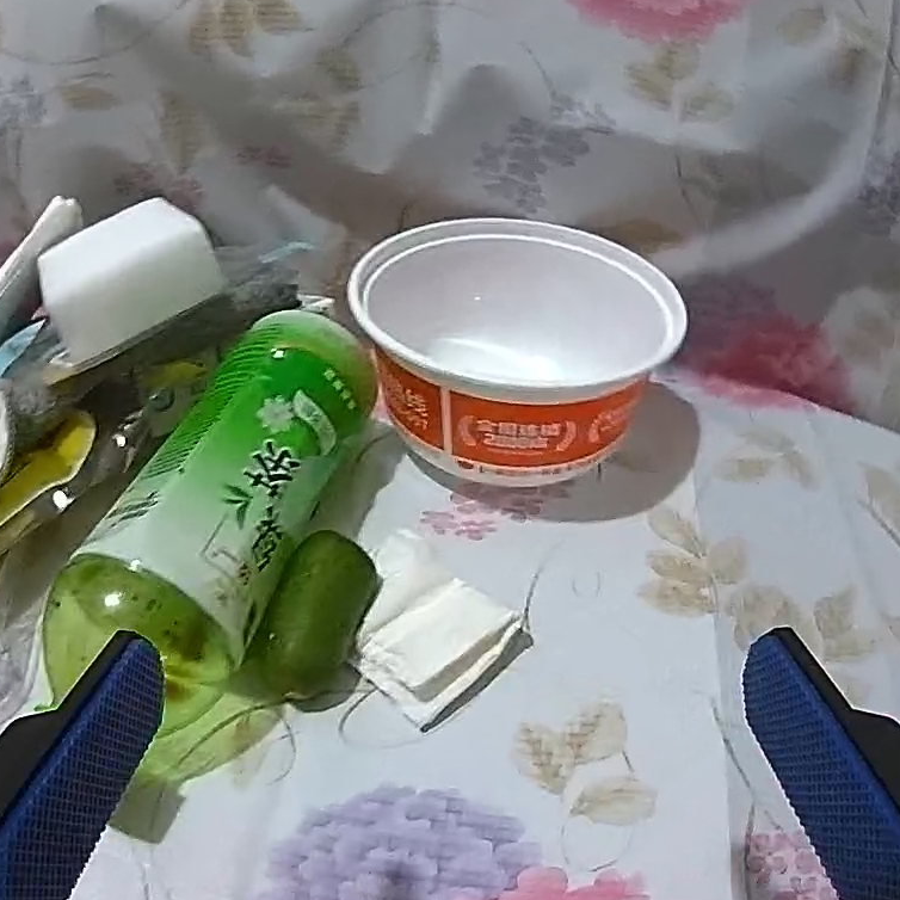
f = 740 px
Operator: Can I get the width of the small green cylinder?
1: 1.2 inches
2: 0.5 inches
3: 2.0 inches
4: 0.8 inches
Robot: 1
Operator: Which sits in front relative to the camera, the white floral plastic sheet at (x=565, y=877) or the folded white paper napkin?
1: the folded white paper napkin
2: the white floral plastic sheet
Robot: 2
